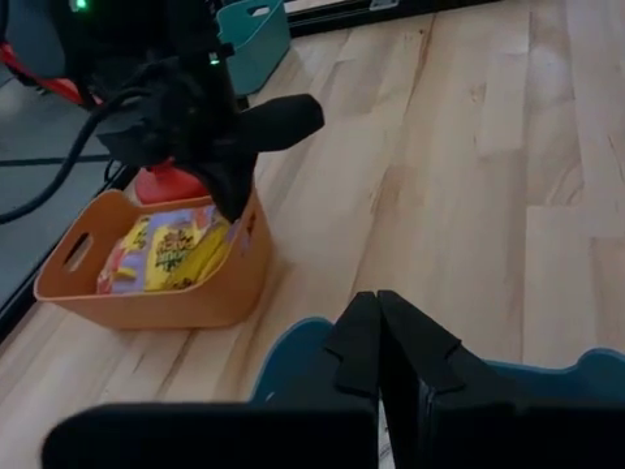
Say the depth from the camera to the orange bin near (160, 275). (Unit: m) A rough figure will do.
Relative to the camera, the orange bin near (160, 275) sits at a depth of 0.40 m.
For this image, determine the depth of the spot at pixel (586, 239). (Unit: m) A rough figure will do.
In camera coordinates, the spot at pixel (586, 239) has a depth of 0.33 m.
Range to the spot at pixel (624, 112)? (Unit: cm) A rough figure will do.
From where the picture was taken, the spot at pixel (624, 112) is about 40 cm away.
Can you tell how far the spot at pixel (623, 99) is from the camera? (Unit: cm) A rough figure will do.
In this image, the depth of the spot at pixel (623, 99) is roughly 41 cm.
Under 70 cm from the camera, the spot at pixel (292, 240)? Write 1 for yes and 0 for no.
1
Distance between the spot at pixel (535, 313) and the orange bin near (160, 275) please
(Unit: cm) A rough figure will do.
The real-world distance between the spot at pixel (535, 313) and the orange bin near (160, 275) is approximately 32 cm.
